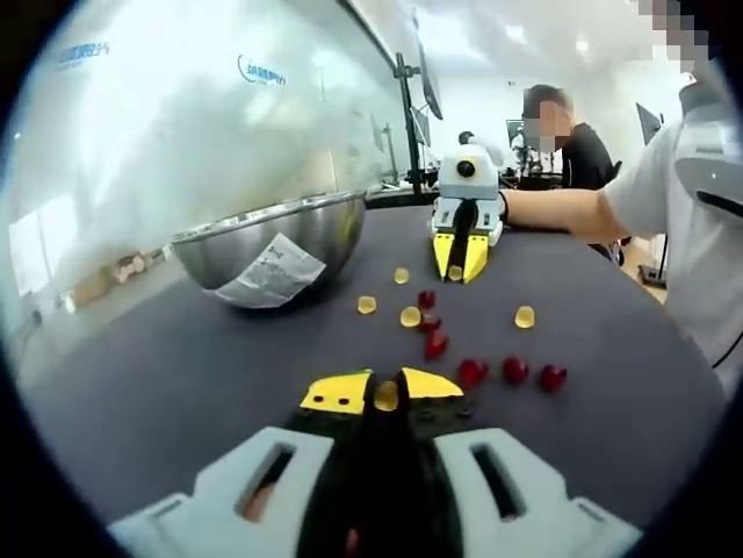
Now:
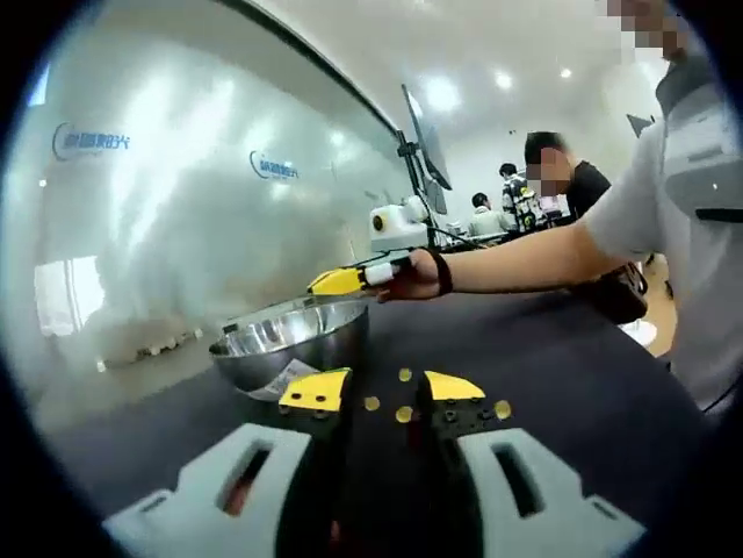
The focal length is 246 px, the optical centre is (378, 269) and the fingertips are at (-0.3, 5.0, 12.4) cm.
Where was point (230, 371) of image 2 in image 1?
[197, 265]
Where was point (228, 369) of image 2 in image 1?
[194, 261]
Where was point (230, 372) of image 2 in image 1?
[197, 267]
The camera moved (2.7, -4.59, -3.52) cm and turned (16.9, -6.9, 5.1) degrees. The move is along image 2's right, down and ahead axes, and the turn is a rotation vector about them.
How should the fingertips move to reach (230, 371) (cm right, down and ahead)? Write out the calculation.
Match in image 1: (197, 265)
Lens distortion: too large to triangulate
Depth by eye ≈ 18.9 cm
Right of the camera ≈ -14.1 cm
Down from the camera ≈ 9.8 cm
Offset = (right, down, depth) - fingertips = (-14.1, 9.8, 18.9) - (-0.3, 5.0, 12.4) = (-13.8, 4.8, 6.5) cm
Is that point where the fingertips would close? no
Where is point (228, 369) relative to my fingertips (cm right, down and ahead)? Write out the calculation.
Match in image 1: (194, 261)
Lens distortion: too large to triangulate
Depth by eye ≈ 18.8 cm
Right of the camera ≈ -14.3 cm
Down from the camera ≈ 9.5 cm
Offset = (right, down, depth) - fingertips = (-14.3, 9.5, 18.8) - (-0.3, 5.0, 12.4) = (-14.0, 4.5, 6.4) cm
Is that point where the fingertips would close? no
